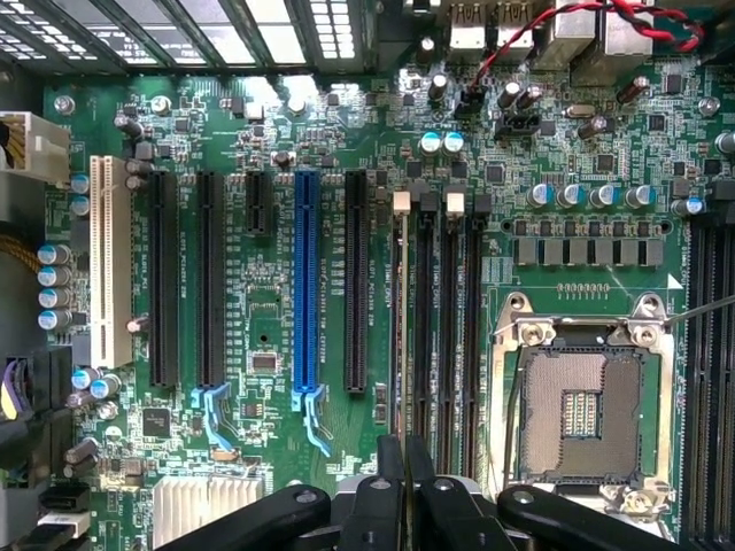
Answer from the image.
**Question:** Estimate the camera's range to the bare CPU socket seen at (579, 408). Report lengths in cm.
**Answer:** 19.0 cm

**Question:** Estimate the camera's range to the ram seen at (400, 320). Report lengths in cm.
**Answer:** 18.7 cm

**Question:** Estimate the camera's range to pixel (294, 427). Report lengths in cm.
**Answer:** 19.5 cm

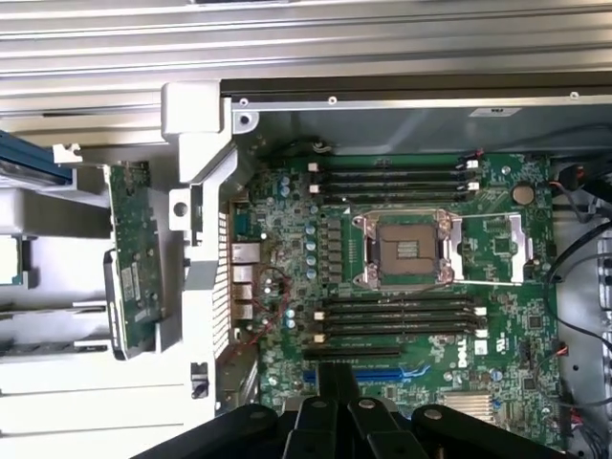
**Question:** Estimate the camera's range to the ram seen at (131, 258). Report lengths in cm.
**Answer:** 30.9 cm

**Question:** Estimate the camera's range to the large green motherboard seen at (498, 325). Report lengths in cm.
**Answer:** 35.7 cm

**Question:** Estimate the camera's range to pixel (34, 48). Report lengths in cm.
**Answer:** 38.7 cm

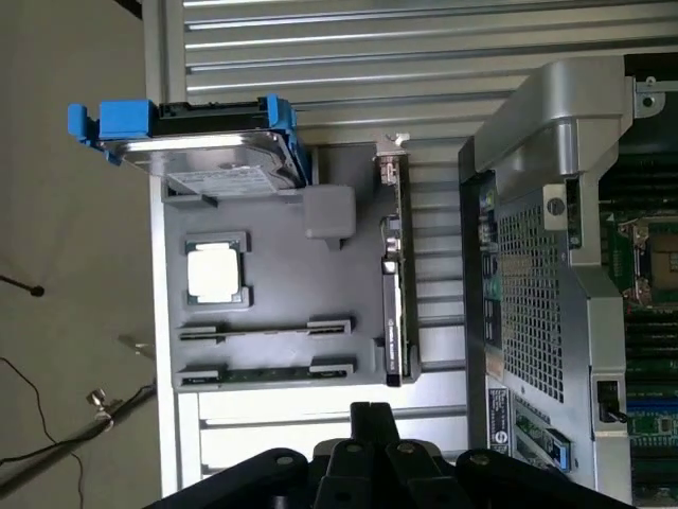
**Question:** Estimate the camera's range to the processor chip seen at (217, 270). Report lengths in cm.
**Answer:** 35.2 cm

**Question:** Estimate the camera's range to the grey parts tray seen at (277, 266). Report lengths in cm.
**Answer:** 36.5 cm

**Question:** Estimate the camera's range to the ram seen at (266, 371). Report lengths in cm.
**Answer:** 35.6 cm

